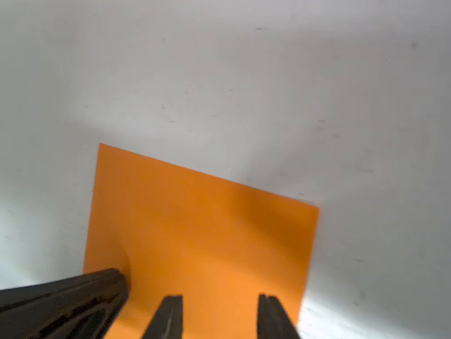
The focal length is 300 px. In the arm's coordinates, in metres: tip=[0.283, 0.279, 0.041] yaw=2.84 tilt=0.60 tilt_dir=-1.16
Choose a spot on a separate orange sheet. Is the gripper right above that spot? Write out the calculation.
Separate orange sheet: at (201, 237)
Spot straight below the gripper: (252, 265)
Gap right in the image ≈ -0.025 m
Gap up in the image ≈ 0.008 m
Image right, in the arm's axes = (cos(yaw), sin(yaw)) = (cos(2.84), sin(2.84)) = (-0.955, 0.297)
Image up, in the arm's axes = (-sin(yaw), cos(yaw)) = (-0.297, -0.955)
Move = gap right × image right + gap up × image up = -0.025 × (-0.955, 0.297) + 0.008 × (-0.297, -0.955) = (0.021, -0.015) m
Target = tip + move = (0.283, 0.279) + (0.021, -0.015) = (0.304, 0.264) m
Length of the move = √(0.021² + (-0.015)²) = 0.026 m
Lined up (within 0.02 m)? 0.026 ≥ 0.02, so no
